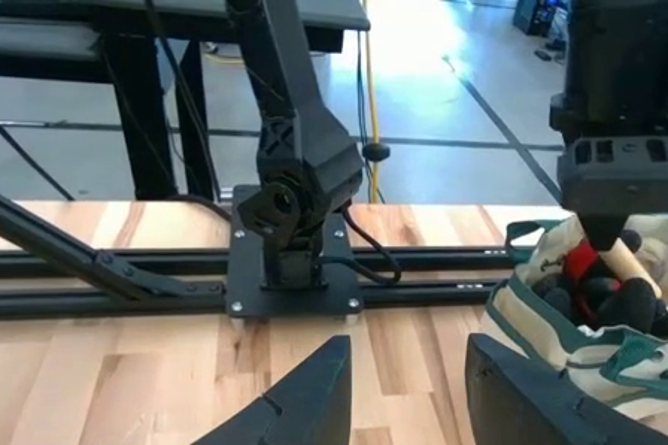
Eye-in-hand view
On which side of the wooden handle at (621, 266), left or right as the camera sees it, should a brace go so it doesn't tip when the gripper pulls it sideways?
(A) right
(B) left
B
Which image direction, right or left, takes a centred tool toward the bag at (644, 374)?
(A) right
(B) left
A
